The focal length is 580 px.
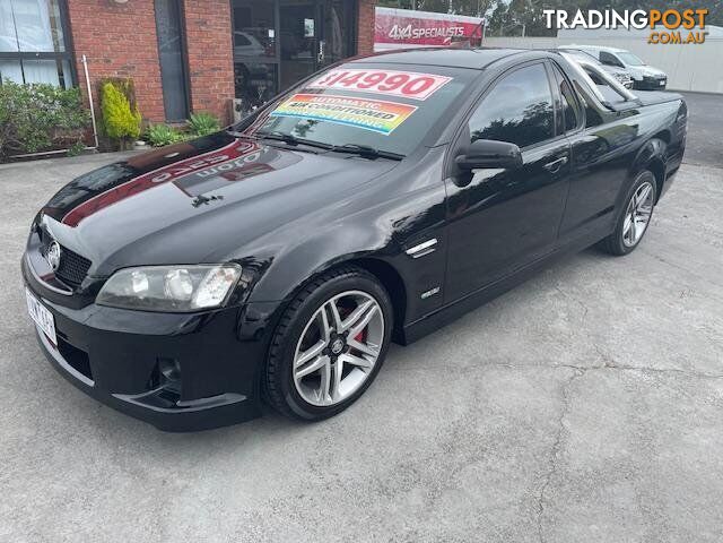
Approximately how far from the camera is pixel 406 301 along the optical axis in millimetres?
2818

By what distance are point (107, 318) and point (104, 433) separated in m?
0.67

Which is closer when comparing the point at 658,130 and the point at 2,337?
the point at 2,337

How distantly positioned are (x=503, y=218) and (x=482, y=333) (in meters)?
0.75

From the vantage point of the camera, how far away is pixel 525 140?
11.1 ft

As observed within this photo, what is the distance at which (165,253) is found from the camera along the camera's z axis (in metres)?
2.23

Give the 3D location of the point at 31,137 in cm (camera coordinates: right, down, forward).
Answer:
(-410, -166, 717)

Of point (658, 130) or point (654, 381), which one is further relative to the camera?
point (658, 130)

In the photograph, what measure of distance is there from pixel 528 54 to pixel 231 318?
2.59 meters

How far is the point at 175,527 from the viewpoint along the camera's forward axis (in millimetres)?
2107

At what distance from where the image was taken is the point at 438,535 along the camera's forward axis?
2.11 m

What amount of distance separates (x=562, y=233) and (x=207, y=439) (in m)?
2.57

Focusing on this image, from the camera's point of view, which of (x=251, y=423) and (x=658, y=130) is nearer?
(x=251, y=423)

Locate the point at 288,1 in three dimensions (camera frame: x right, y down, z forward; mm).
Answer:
(-1366, -5051, 10836)

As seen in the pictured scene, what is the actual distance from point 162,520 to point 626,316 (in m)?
3.10

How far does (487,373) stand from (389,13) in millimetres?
15011

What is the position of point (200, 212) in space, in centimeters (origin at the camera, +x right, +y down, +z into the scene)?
(-68, -25, 246)

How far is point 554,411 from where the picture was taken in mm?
2842

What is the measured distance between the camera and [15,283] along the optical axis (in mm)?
3875

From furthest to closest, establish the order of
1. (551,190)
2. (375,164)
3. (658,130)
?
(658,130) > (551,190) > (375,164)

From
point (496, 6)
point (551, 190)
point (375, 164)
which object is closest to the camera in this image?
point (375, 164)

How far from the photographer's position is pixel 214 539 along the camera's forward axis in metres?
2.07

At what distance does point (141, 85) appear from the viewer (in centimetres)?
840
